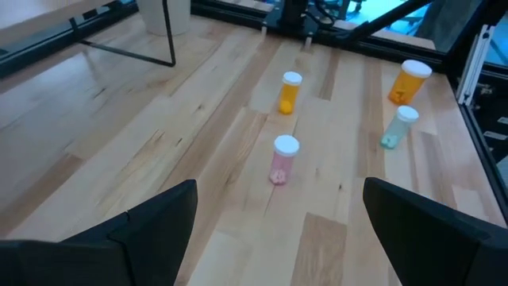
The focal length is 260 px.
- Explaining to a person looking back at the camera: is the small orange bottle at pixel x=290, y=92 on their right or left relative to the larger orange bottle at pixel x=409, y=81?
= right
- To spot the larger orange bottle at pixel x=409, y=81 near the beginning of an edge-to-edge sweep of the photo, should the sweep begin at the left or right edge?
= right
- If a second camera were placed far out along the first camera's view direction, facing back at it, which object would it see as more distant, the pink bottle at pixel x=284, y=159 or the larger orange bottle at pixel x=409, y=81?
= the pink bottle
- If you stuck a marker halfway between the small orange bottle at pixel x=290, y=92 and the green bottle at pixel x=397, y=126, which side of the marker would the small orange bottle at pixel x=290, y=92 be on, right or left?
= left
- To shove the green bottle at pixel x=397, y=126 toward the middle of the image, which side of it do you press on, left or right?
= right
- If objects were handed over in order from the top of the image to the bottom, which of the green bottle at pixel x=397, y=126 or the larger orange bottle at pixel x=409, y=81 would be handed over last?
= the green bottle
